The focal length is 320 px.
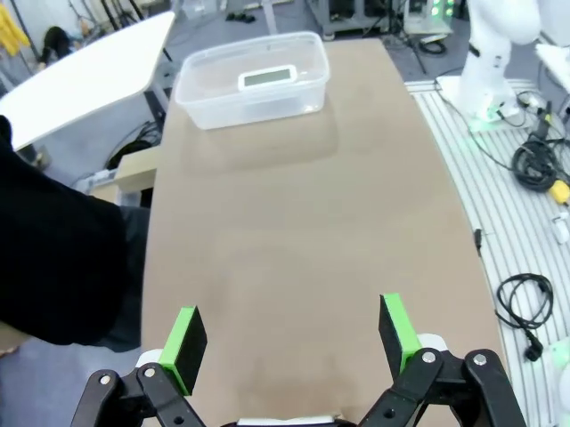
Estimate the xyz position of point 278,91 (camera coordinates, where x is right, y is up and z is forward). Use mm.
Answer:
(-18, 253, 607)

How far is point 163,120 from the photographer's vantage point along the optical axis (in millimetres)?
1649

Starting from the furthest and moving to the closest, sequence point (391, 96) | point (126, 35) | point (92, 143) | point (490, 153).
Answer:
point (92, 143)
point (126, 35)
point (490, 153)
point (391, 96)

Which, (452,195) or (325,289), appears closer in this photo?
(325,289)

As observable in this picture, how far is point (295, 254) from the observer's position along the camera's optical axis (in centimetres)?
54.0

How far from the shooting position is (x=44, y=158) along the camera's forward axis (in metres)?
2.20

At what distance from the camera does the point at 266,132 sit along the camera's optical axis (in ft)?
2.23

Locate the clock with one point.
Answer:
(268, 77)

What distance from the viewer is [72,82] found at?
998 millimetres

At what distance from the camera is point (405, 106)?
0.67 metres

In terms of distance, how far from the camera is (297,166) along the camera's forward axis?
62.6 centimetres

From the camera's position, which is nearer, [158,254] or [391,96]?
[158,254]

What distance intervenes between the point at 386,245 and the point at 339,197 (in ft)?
0.40

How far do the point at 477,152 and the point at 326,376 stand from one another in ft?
2.23

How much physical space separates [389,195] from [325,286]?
20.4cm

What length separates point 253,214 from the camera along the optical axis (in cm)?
58.9

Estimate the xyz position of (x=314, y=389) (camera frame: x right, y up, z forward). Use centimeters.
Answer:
(4.1, -25.2, 43.4)

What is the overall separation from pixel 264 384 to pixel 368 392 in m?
0.16
